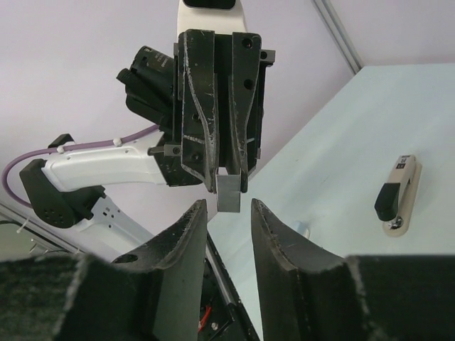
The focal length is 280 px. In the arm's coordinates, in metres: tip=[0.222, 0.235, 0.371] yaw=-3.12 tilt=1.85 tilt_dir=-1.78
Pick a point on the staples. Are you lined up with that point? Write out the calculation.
Staples: at (229, 194)
Going straight down, the gripper lands: below the image
Error right in the image ~ -0.001 m
Error up in the image ~ 0.012 m
Image right, in the arm's axes = (cos(yaw), sin(yaw)) = (cos(-3.12), sin(-3.12)) = (-1.000, -0.022)
Image up, in the arm's axes = (-sin(yaw), cos(yaw)) = (0.022, -1.000)
Move = error right * image right + error up * image up = -0.001 * (-1.000, -0.022) + 0.012 * (0.022, -1.000) = (0.001, -0.012) m
New position = tip + move = (0.222, 0.235) + (0.001, -0.012) = (0.223, 0.223) m
Length of the move = sqrt(0.001**2 + (-0.012)**2) = 0.012 m
Lined up (within 0.02 m)? 0.012 < 0.02, so yes
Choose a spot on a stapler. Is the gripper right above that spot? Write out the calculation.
Stapler: at (397, 194)
Going straight down, the gripper lands: below the image
Error right in the image ~ 0.109 m
Error up in the image ~ 0.243 m
Image right, in the arm's axes = (cos(yaw), sin(yaw)) = (cos(-3.12), sin(-3.12)) = (-1.000, -0.022)
Image up, in the arm's axes = (-sin(yaw), cos(yaw)) = (0.022, -1.000)
Move = error right * image right + error up * image up = 0.109 * (-1.000, -0.022) + 0.243 * (0.022, -1.000) = (-0.104, -0.245) m
New position = tip + move = (0.222, 0.235) + (-0.104, -0.245) = (0.118, -0.010) m
Length of the move = sqrt((-0.104)**2 + (-0.245)**2) = 0.266 m
Lined up (within 0.02 m)? 0.266 >= 0.02, so no
